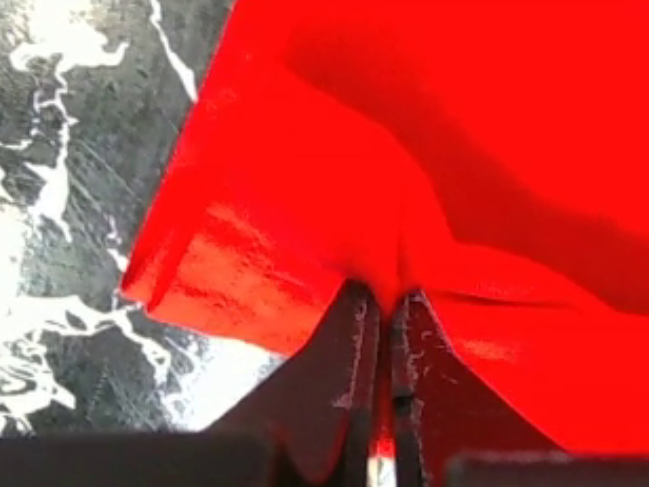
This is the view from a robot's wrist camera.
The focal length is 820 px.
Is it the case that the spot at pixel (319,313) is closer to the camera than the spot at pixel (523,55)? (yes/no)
no
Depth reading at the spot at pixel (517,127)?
17.7 centimetres
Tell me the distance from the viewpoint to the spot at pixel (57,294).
21.4 centimetres
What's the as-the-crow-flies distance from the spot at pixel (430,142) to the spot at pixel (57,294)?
10.3 centimetres
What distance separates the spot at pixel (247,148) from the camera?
18.0 centimetres
